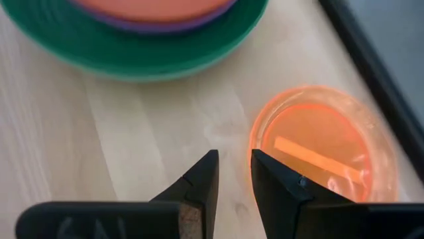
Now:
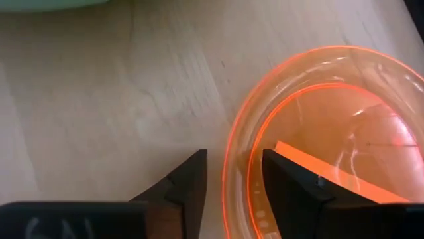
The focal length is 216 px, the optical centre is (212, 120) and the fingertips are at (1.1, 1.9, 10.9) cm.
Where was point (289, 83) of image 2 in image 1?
[282, 104]
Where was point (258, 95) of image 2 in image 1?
[265, 111]
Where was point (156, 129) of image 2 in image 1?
[213, 132]
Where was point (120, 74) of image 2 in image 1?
[194, 105]
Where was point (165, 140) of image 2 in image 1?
[218, 137]
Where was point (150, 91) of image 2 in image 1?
[209, 113]
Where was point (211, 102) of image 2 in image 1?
[241, 116]
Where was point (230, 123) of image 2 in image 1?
[250, 128]
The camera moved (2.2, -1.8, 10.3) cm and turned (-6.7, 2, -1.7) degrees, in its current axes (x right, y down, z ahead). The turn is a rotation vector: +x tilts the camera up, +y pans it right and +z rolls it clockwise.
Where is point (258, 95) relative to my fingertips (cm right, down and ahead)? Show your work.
Same point in image 1: (265, 111)
Lens distortion: small
With the camera's turn undone = (265, 111) rotated by (6.7, -2, 1.7) degrees = (258, 87)
Shift in y = 87 - 95 = -8 px, too small to triangulate
Depth by eye ≈ 12.2 cm
Right of the camera = (x - centre x) · depth / focal length = (258 - 212) · 12.2 / 216 = 2.6 cm
Down from the camera = (y - centre y) · depth / focal length = (95 - 120) · 12.2 / 216 = -1.4 cm
Offset = (right, down, depth) - fingertips = (2.6, -1.4, 12.2) - (1.1, 1.9, 10.9) = (1.5, -3.3, 1.3) cm
Between the fingers? no
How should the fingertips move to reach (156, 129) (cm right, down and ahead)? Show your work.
Same point in image 1: (213, 132)
Lens distortion: small
With the camera's turn undone = (213, 132) rotated by (6.7, -2, 1.7) degrees = (205, 107)
Shift in x = 205 - 156 = 49 px
Pixels from centre = 205 - 212 = -7 px
Depth = (focal length · move right - pixels from centre · move ahead) / shift = (216 · 2.2 - (-7) · 10.3) / 49 = (475.2 - (-72.1)) / 49 = 547.3 / 49 = 11.2 cm
Right of the camera = (x - centre x) · depth / focal length = (156 - 212) · 11.2 / 216 = -2.9 cm
Down from the camera = (y - centre y) · depth / focal length = (129 - 120) · 11.2 / 216 = 0.5 cm
Offset = (right, down, depth) - fingertips = (-2.9, 0.5, 11.2) - (1.1, 1.9, 10.9) = (-4.0, -1.4, 0.3) cm
Between the fingers? maybe
